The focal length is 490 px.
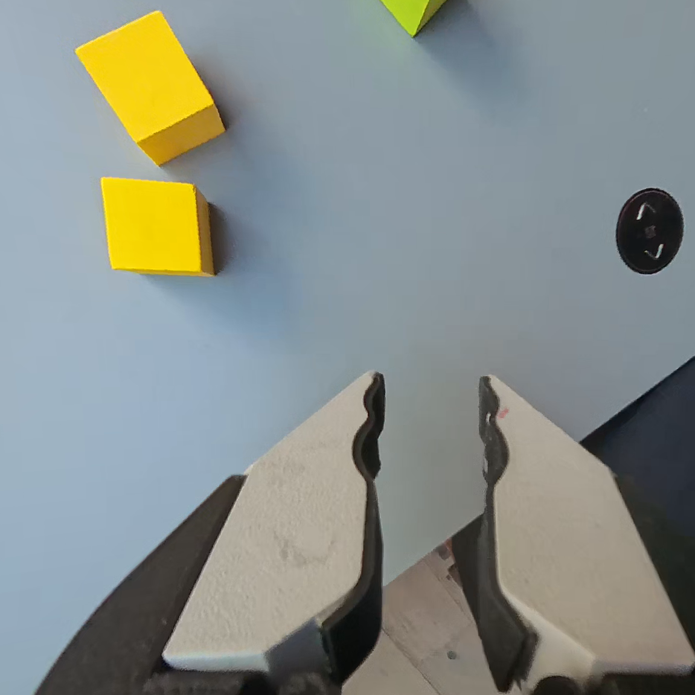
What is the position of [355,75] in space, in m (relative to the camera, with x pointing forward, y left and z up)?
(0.191, -0.006, 0.092)

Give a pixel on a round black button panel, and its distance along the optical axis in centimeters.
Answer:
(649, 230), 20.5 centimeters

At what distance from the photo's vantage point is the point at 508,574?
6.6 cm

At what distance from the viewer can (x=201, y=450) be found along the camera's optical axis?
19.4 cm

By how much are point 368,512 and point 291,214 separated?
0.133m

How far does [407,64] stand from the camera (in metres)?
0.193

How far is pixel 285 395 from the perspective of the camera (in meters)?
0.196

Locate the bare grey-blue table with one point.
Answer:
(11, 441)

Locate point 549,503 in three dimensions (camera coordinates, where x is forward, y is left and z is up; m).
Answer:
(0.078, -0.036, -0.028)

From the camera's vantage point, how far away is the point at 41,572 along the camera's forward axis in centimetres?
19.1

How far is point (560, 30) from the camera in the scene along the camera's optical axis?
197mm

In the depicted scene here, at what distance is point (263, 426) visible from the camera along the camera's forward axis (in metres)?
0.195

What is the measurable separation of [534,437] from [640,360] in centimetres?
14.8

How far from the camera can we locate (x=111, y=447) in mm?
191
